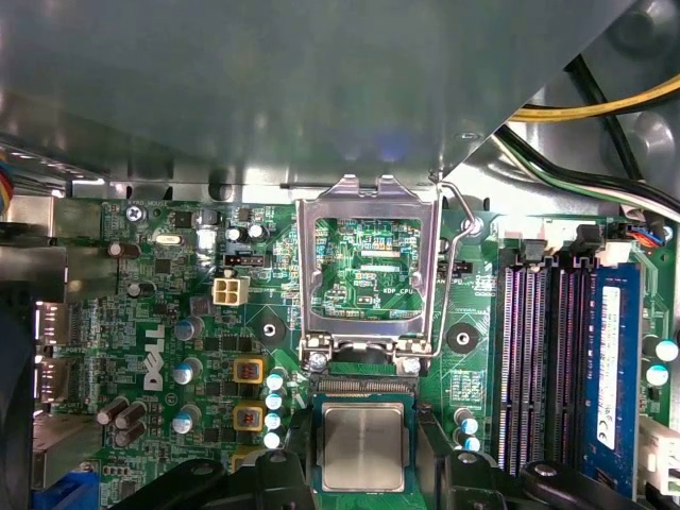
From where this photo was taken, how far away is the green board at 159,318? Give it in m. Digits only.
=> 0.168
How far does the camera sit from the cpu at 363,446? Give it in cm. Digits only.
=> 15.3
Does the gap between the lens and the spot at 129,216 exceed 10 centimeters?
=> yes
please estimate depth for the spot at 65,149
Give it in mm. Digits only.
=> 124
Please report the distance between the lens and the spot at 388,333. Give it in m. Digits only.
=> 0.158
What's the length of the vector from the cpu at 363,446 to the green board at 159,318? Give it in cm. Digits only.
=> 9.4
